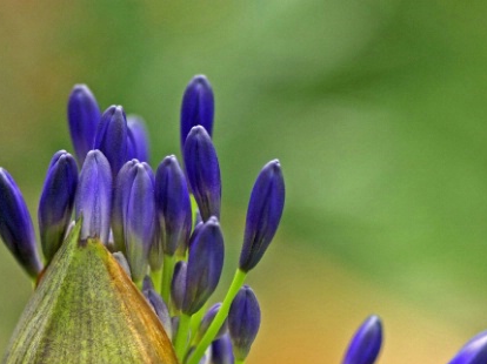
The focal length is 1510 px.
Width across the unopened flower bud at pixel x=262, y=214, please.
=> 0.5 centimeters
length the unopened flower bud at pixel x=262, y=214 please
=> 1.7 centimeters
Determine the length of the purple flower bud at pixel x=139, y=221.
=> 1.7 centimeters
